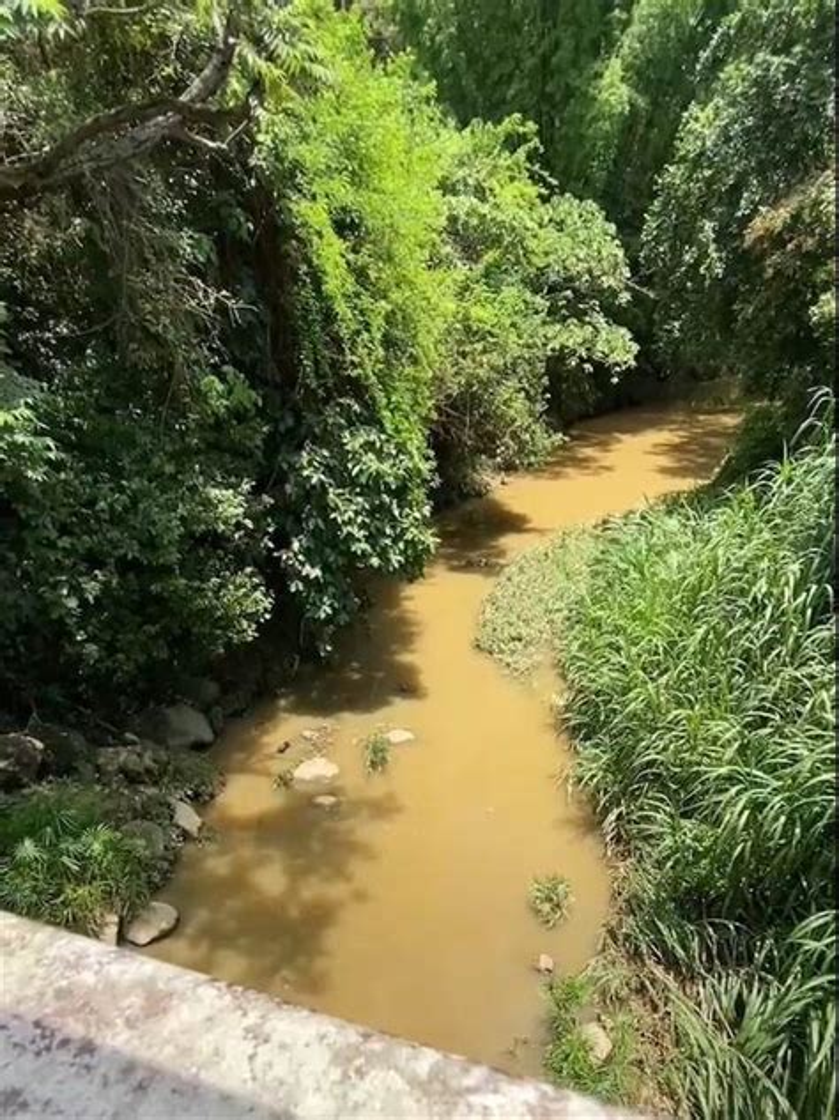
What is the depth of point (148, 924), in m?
3.240
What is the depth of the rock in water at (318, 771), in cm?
425.0
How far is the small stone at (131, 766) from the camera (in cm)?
392.4
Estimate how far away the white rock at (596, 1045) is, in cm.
268.2
